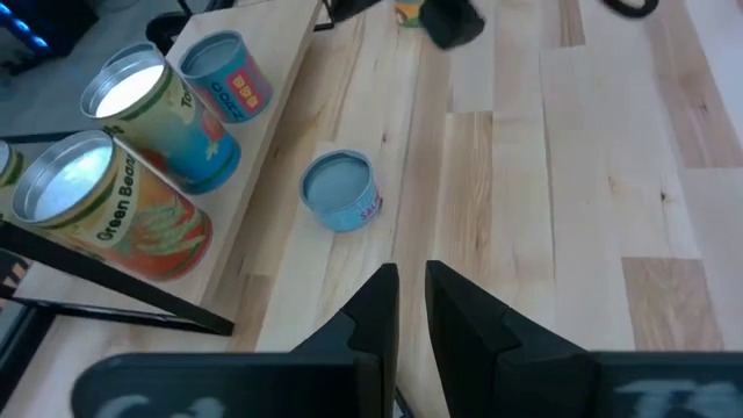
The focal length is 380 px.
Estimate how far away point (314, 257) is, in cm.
32.7
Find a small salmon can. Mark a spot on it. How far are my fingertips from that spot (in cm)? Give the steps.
Where the fingertips would meet: at (409, 278), depth ~ 11.0 cm
Small salmon can: at (221, 70), depth ~ 32.7 cm
Forward = object depth - fingertip depth = 32.7 - 11.0 = 21.7 cm
Right of the fingertips ~ -14.5 cm
Down from the fingertips ~ -14.4 cm
Total distance = sqrt(forward**2 + right**2 + down**2) = sqrt(21.7**2 + (-14.5)**2 + (-14.4)**2) = 29.8 cm
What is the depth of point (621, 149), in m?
0.31
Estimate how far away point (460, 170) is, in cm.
33.5
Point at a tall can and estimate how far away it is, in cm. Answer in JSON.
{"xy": [143, 103], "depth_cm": 25.6}
